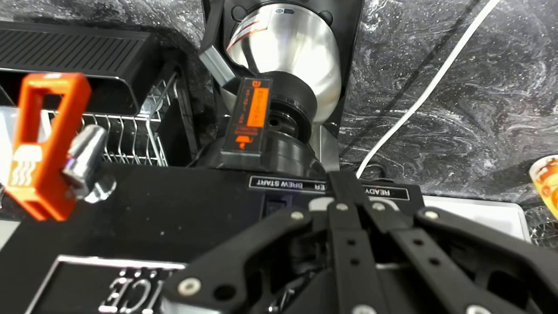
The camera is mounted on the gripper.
In this picture, how far from the camera is the coffee machine located at (183,204)?
Answer: approximately 18.0 centimetres
How far back from the lens is the point at (90,95)?
Answer: approximately 44.5 centimetres
